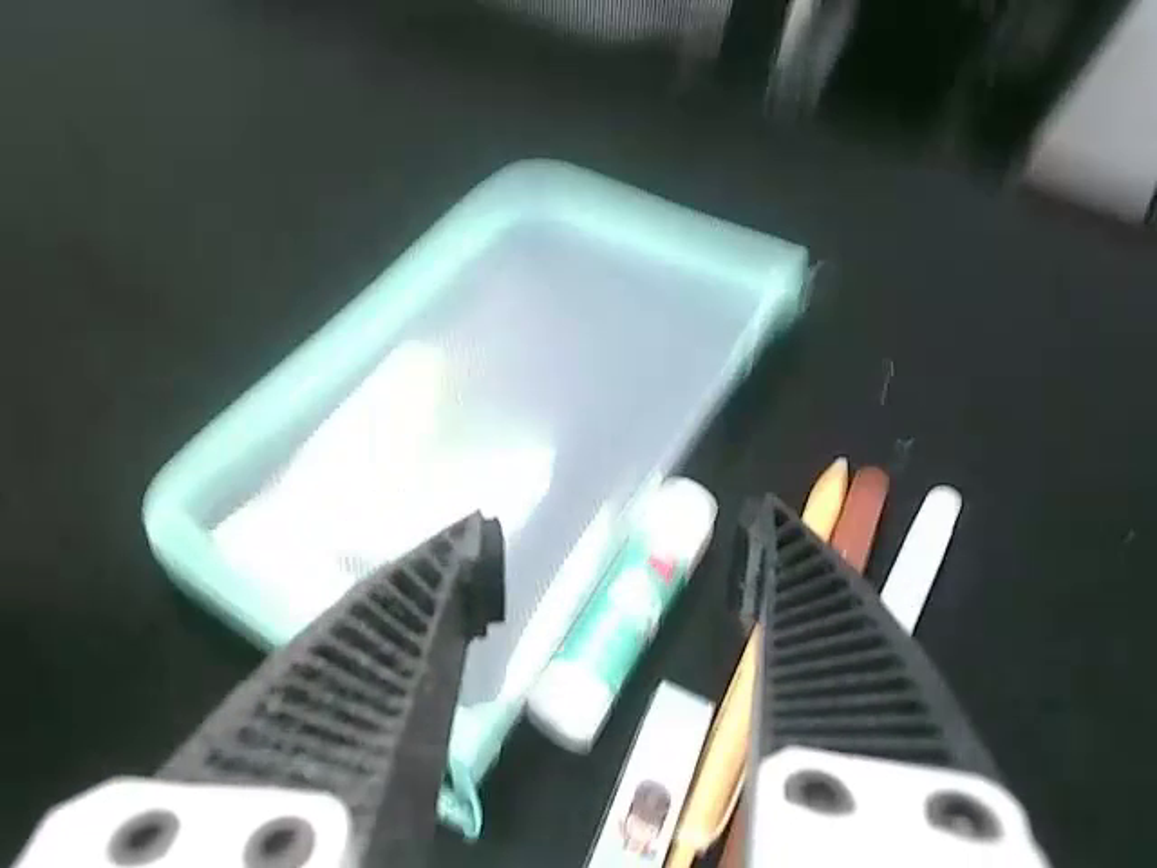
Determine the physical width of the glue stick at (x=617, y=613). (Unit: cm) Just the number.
2
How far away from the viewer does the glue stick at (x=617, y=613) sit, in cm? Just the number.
25
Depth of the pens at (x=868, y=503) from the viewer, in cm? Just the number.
27
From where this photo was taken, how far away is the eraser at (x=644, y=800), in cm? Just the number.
22
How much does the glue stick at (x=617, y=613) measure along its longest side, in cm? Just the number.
9
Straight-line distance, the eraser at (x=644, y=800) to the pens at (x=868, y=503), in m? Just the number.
0.12
